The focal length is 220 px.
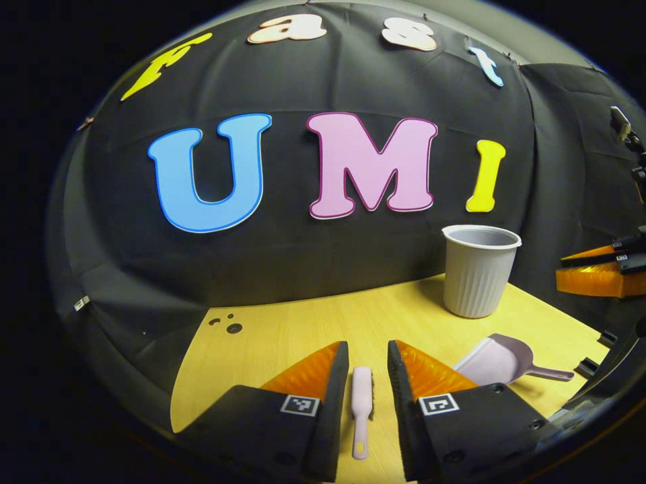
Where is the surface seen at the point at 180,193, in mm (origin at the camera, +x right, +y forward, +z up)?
(-373, 451, 140)

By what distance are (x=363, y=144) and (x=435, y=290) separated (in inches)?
22.60

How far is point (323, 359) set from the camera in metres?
0.106

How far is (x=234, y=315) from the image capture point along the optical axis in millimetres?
626

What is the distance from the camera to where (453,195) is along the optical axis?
597 millimetres

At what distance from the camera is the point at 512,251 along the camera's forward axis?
0.382 meters

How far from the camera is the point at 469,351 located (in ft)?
1.153

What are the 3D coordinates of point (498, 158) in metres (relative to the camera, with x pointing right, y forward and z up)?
(0.656, 0.563, 0.384)

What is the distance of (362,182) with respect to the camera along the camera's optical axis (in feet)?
1.756

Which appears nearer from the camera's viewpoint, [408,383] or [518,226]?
[408,383]

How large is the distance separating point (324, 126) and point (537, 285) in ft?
3.679

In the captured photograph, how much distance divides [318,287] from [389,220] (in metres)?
0.320

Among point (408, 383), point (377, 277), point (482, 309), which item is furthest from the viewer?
point (377, 277)

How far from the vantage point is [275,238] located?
57.1 centimetres

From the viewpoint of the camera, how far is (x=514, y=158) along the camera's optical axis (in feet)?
1.866

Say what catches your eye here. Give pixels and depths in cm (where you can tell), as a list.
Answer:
- pale dustpan (503, 359)
- ribbed grey garbage bin (478, 270): 42.8 cm
- small pink broom (361, 407)
- black cloth wall (309, 263): 62.4 cm

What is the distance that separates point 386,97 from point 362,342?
73.7 centimetres
